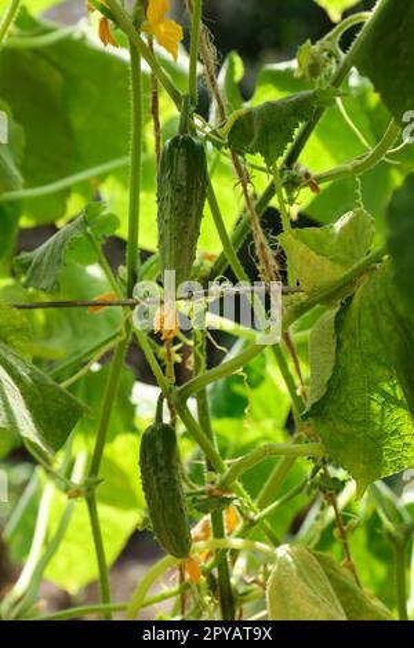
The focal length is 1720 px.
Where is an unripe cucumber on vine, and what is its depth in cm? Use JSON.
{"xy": [181, 201], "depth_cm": 108.9}
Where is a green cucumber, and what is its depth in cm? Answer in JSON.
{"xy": [164, 490], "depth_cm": 113.2}
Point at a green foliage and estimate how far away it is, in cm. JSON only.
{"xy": [273, 124], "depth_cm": 106.4}
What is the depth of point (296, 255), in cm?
110.8
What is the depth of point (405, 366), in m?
1.064
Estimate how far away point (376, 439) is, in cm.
112.3
